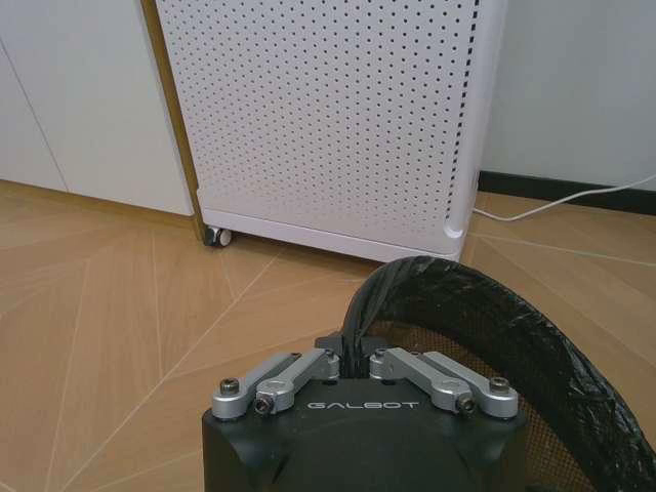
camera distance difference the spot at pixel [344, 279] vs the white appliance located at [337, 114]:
6.8 inches
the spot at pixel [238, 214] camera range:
33.4 inches
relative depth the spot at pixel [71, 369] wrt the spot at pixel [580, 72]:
-9.5 inches
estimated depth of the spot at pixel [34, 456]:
20.6 inches
